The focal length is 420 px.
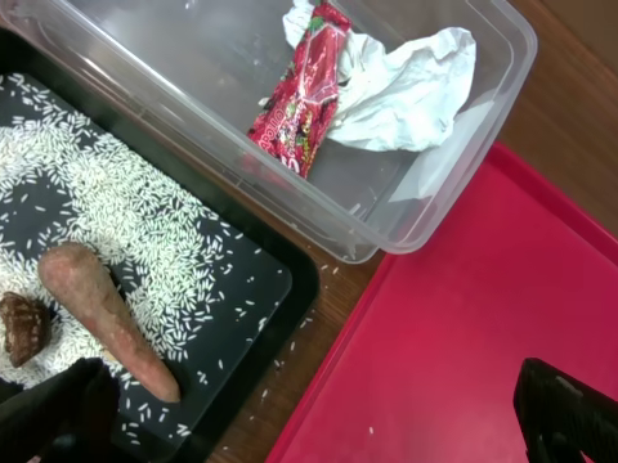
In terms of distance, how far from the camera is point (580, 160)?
1.319 ft

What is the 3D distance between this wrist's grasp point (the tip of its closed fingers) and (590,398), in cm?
5.4

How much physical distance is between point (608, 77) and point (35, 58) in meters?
0.52

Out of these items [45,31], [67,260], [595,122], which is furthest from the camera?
[595,122]

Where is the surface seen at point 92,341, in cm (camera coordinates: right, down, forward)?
(-14.3, 7.3, 27.7)

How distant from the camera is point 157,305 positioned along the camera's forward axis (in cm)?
29.1

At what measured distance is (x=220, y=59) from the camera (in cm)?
31.9

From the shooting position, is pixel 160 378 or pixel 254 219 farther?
pixel 254 219

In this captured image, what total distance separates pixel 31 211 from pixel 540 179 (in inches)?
15.77

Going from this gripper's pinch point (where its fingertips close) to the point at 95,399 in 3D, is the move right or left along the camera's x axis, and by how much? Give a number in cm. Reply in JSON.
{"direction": "left", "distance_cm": 4.6}

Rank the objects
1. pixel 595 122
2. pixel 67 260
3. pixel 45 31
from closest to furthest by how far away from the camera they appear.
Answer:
pixel 67 260 → pixel 45 31 → pixel 595 122

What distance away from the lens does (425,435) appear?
0.33 m

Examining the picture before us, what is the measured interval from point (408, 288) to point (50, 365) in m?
0.26

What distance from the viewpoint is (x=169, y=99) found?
0.800ft

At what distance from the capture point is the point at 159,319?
11.41 inches

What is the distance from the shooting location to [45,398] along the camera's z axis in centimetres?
7.4

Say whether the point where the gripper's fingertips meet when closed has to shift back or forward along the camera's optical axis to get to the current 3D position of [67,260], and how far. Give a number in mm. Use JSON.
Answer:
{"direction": "forward", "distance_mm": 156}

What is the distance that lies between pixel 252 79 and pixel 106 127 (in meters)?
0.11

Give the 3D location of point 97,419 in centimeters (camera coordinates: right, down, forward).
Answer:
(-4.5, 4.0, 8.9)

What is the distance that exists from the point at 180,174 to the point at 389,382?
22.5cm

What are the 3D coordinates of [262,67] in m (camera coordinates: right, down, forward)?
(-0.037, -0.128, 0.327)

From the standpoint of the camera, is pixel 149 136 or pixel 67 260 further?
pixel 149 136

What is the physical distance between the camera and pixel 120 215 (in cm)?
29.0

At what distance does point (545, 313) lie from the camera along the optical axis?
371mm

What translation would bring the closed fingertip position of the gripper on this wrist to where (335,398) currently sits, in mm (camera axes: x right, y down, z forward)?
(19, 93, 221)

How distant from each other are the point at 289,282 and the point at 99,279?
12.8 cm
